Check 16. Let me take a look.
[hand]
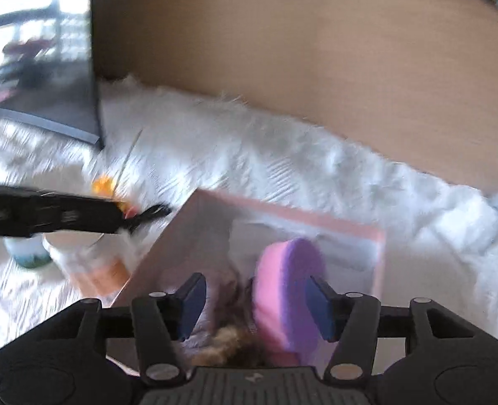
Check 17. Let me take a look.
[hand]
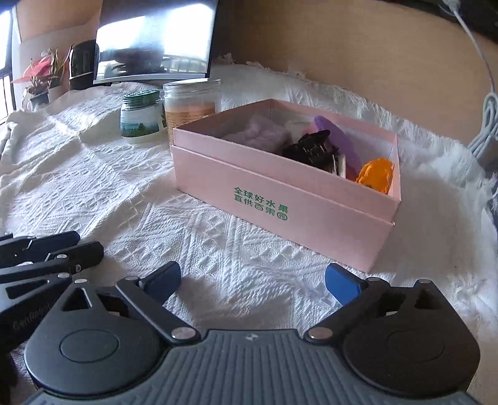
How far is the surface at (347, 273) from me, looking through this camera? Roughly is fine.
The depth of the surface at (347, 273) is 11 centimetres.
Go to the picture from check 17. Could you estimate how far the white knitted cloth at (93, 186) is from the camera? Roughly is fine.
The white knitted cloth at (93, 186) sits 24 centimetres from the camera.
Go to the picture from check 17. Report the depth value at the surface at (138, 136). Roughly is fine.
The surface at (138, 136) is at a depth of 33 centimetres.
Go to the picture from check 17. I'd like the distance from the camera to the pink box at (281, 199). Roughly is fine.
The pink box at (281, 199) sits 17 centimetres from the camera.
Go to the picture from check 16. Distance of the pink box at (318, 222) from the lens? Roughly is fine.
The image puts the pink box at (318, 222) at a depth of 30 centimetres.
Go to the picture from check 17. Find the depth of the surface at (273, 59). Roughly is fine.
The surface at (273, 59) lies at roughly 43 centimetres from the camera.
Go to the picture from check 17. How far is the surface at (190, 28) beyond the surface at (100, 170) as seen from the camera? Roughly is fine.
The additional distance from the camera to the surface at (190, 28), beyond the surface at (100, 170), is 8 centimetres.
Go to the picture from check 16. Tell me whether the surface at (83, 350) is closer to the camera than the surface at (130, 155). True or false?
true
